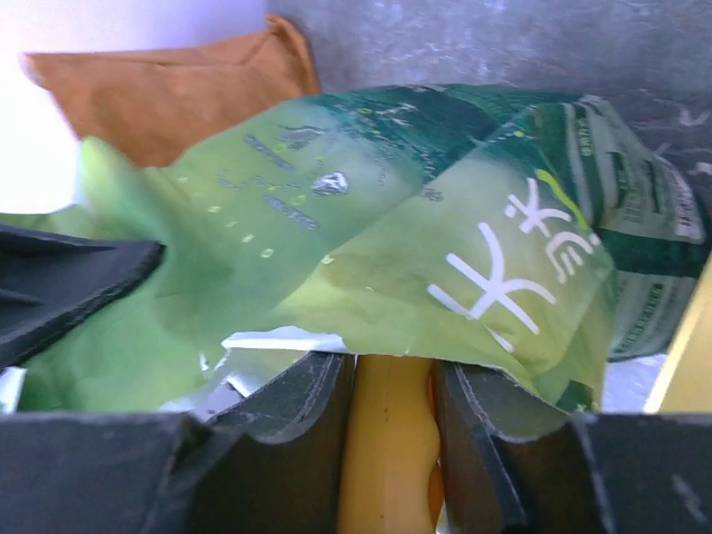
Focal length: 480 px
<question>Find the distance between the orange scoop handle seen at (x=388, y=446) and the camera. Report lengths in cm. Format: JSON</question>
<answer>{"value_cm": 9.6}</answer>
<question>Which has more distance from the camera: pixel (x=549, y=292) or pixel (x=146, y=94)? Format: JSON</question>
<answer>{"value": "pixel (x=146, y=94)"}</answer>
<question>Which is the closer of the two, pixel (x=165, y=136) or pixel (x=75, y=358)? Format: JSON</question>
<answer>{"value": "pixel (x=75, y=358)"}</answer>
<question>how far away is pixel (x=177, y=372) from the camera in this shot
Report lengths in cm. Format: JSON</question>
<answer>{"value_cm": 13.2}</answer>
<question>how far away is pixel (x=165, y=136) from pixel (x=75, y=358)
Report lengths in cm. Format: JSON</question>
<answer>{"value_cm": 36.1}</answer>
